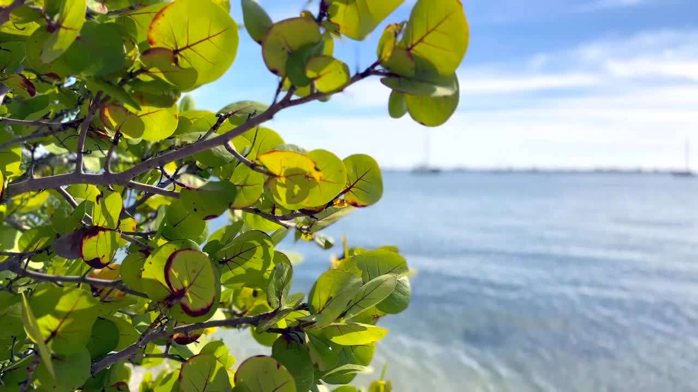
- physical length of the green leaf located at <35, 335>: 12.1 centimetres.
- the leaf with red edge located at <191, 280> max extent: 10.7 centimetres.
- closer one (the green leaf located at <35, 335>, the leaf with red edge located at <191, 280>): The green leaf.
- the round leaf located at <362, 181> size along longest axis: 9.4 centimetres.
